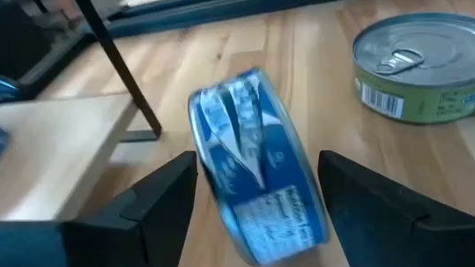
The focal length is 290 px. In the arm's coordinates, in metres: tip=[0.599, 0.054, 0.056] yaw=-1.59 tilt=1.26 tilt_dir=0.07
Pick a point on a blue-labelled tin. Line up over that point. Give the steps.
Blue-labelled tin: at (256, 178)
Where the gripper would land: (261, 165)
Gap right in the image ≈ -0.001 m
Gap up in the image ≈ -0.013 m
Image right, in the arm's axes = (cos(yaw), sin(yaw)) = (cos(-1.59), sin(-1.59)) = (-0.019, -1.000)
Image up, in the arm's axes = (-sin(yaw), cos(yaw)) = (1.000, -0.019)
Move = gap right × image right + gap up × image up = -0.001 × (-0.019, -1.000) + (-0.013) × (1.000, -0.019) = (-0.013, 0.001) m
Target = tip + move = (0.599, 0.054) + (-0.013, 0.001) = (0.586, 0.055) m
Length of the move = √((-0.013)² + 0.001²) = 0.013 m
Lined up before moving (within 0.02 m)? 0.013 < 0.02, so yes
